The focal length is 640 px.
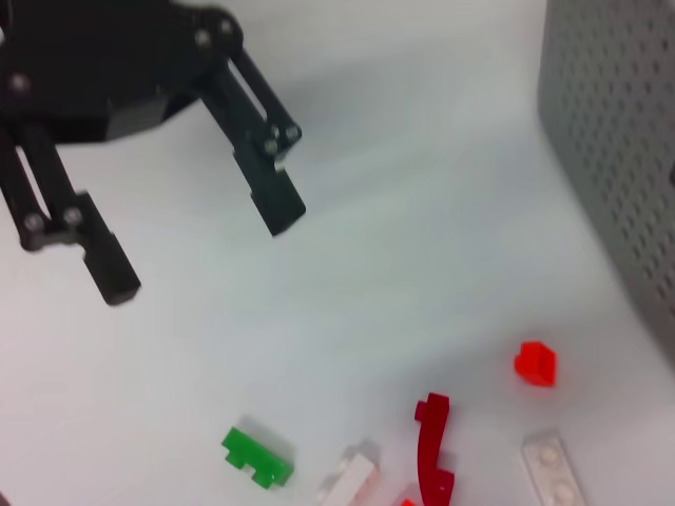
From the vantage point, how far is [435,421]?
275 mm

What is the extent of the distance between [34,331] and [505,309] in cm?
24.3

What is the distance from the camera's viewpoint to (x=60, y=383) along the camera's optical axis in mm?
323

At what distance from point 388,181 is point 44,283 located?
0.644ft

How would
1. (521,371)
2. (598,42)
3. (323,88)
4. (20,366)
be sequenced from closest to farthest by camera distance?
(598,42), (521,371), (20,366), (323,88)

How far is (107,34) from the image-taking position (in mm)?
169

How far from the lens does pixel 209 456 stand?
0.964ft

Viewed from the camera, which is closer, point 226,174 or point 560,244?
point 560,244

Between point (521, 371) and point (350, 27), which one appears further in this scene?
point (350, 27)

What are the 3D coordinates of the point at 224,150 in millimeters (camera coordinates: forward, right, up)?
(380, -71, 64)

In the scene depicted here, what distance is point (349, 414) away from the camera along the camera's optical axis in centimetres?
29.4

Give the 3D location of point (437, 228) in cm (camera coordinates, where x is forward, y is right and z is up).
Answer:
(33.5, 4.9, 1.5)

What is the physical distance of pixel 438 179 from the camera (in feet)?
1.144

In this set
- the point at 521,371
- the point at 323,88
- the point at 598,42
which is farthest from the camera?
the point at 323,88

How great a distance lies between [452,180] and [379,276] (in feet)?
0.228

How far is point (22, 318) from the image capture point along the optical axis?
0.344 meters

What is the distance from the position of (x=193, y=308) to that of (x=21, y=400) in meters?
0.094

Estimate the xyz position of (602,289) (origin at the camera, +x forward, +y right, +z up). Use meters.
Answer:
(0.306, 0.123, -0.015)

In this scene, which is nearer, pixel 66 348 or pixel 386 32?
pixel 66 348

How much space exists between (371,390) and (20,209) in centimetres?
18.1

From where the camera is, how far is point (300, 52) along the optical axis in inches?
16.14

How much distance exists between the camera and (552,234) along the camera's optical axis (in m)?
0.323

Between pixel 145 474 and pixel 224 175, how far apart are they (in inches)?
6.58
